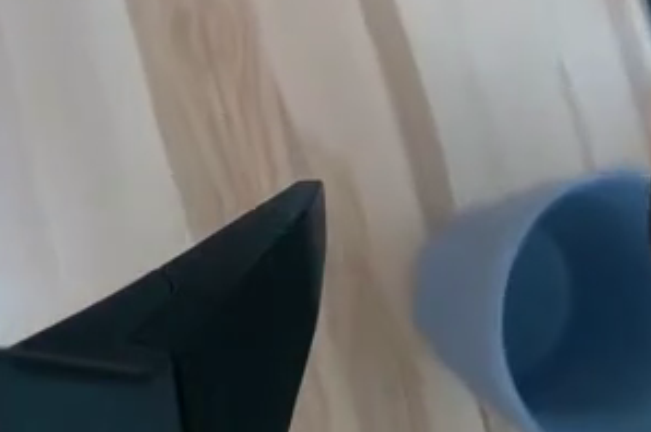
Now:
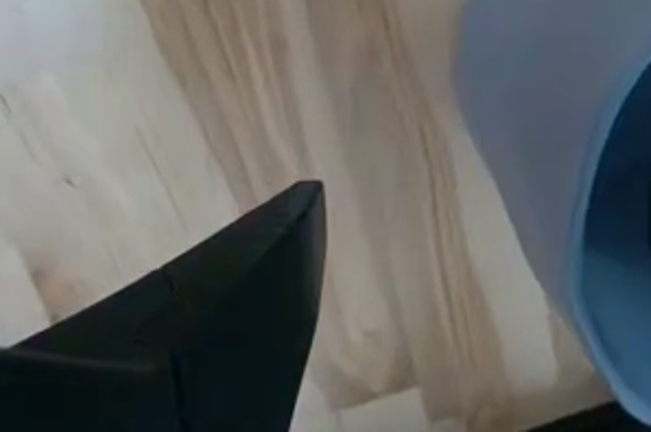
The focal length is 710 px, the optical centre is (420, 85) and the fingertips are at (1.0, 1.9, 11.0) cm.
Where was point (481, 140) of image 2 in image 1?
[440, 348]
